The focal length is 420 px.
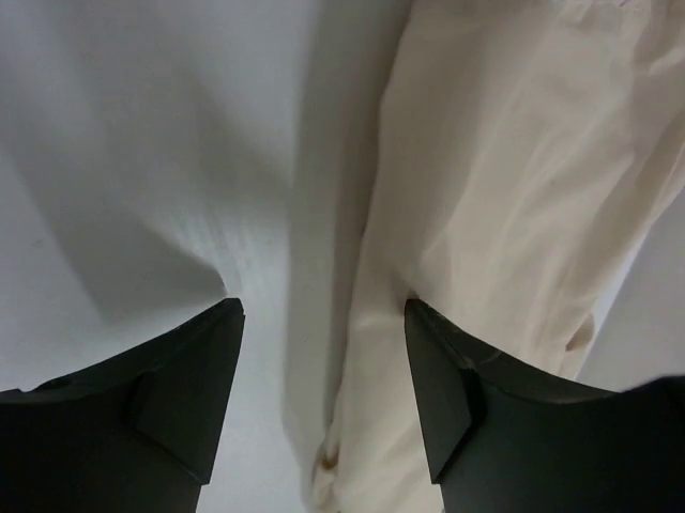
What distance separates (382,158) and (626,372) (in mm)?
609

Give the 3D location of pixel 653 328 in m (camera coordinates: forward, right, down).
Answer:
(0.524, 0.389, 0.084)

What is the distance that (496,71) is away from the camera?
0.134m

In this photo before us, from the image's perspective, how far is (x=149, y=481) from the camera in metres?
0.076

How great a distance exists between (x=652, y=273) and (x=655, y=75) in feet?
1.255

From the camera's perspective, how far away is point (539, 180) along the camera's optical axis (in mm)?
185

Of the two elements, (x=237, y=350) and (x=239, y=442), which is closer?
(x=237, y=350)

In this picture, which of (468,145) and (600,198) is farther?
(600,198)

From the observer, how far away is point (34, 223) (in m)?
0.104

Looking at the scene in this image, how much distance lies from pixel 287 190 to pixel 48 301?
0.259 feet

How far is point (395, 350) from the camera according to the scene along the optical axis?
0.571 ft

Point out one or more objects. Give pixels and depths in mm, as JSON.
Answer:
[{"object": "cloth", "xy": [514, 160], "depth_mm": 168}]

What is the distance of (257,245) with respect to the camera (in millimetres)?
149

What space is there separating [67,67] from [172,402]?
0.077 m

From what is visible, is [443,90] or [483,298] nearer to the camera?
[443,90]

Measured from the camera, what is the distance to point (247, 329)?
16.7 cm

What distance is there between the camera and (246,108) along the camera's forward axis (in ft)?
0.403

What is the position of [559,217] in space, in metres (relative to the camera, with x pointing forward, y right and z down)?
(0.208, 0.107, -0.023)
